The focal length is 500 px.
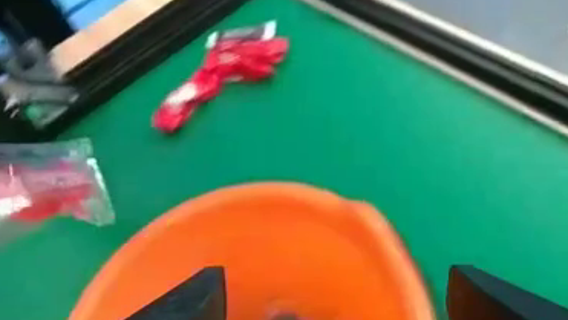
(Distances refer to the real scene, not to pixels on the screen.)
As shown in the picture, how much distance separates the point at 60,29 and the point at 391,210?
693 mm

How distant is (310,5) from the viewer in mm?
584

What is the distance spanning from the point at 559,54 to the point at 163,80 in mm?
1500

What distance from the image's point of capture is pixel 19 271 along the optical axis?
44.8cm

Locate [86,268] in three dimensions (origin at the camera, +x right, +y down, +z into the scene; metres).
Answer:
(-0.171, 0.095, 0.427)

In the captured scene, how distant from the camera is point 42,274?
43.9 cm

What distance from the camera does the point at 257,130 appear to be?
47.7cm

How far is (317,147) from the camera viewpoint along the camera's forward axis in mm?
441

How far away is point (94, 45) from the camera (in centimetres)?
66.4

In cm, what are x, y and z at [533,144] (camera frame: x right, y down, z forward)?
(19.2, -1.1, 37.8)

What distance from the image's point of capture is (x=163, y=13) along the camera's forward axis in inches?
25.48

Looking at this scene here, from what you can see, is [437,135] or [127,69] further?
[127,69]

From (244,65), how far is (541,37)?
1.52 m

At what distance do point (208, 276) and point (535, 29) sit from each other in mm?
1919

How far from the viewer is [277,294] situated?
0.916 ft

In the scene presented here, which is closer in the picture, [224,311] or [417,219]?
[224,311]

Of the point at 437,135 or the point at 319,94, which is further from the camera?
the point at 319,94

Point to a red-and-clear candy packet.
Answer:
(29,189)
